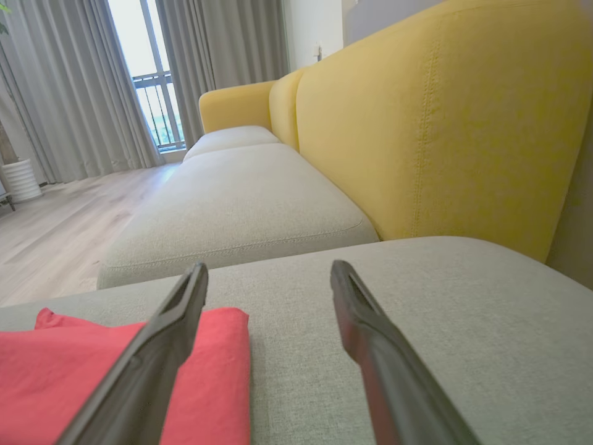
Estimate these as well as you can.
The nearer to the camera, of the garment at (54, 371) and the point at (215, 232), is the garment at (54, 371).
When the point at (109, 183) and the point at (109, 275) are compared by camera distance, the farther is the point at (109, 183).
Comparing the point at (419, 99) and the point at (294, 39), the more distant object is the point at (294, 39).
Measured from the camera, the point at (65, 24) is 284.9 cm away.
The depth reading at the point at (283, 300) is 30.8 cm.
